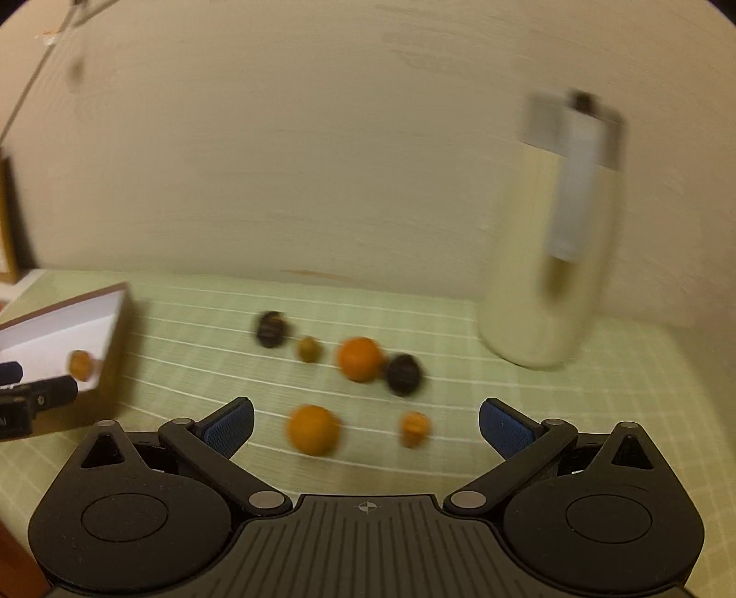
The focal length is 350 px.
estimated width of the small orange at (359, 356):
4 centimeters
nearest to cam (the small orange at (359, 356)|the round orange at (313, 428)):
the round orange
